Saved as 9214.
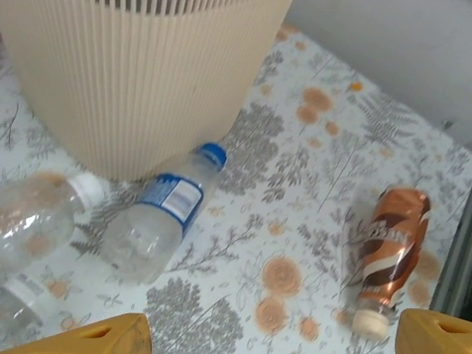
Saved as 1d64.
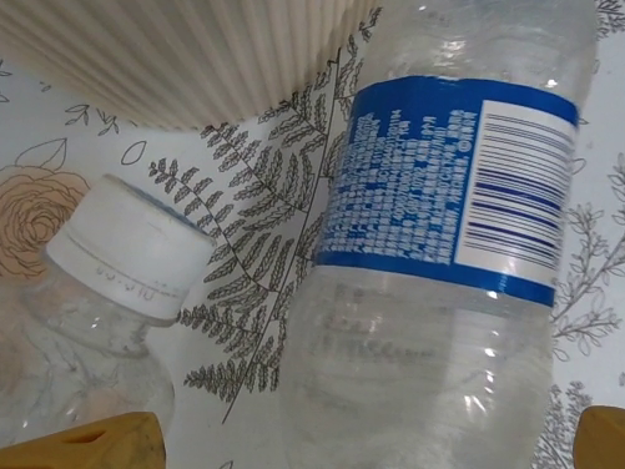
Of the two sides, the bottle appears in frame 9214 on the left.
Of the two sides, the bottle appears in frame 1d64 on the right.
